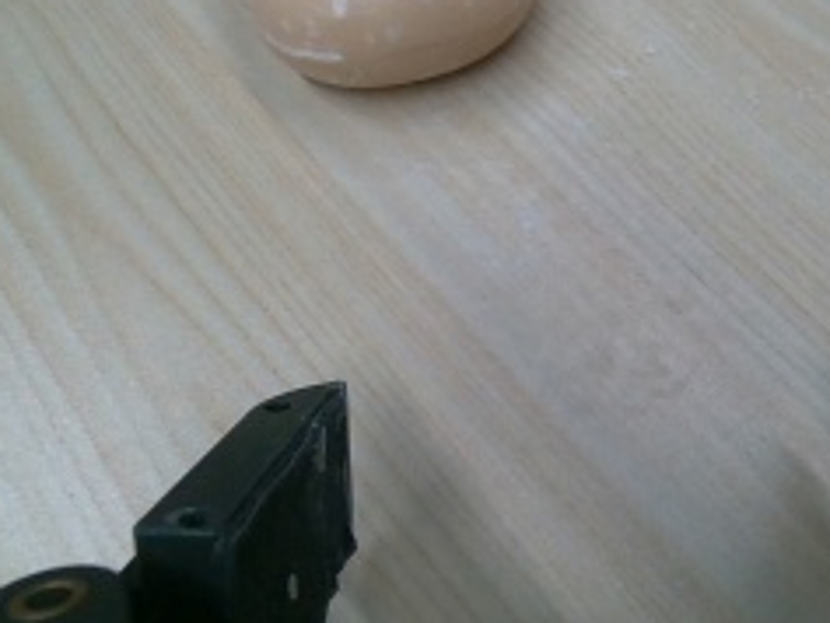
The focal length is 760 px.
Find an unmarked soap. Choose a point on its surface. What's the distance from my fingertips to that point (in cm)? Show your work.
Where the fingertips would meet: pixel (587, 418), depth: about 11.2 cm
Unmarked soap: pixel (376, 19), depth: about 11.9 cm
Ahead = object depth - fingertip depth = 11.9 - 11.2 = 0.7 cm
Right of the fingertips: about -3.2 cm
Down from the fingertips: about -6.2 cm
Total distance = sqrt(ahead^2 + right^2 + down^2) = sqrt(0.7^2 + (-3.2)^2 + (-6.2)^2) = 7.0 cm
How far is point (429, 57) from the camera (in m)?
0.128
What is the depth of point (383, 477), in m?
0.114
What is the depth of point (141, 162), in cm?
13.5
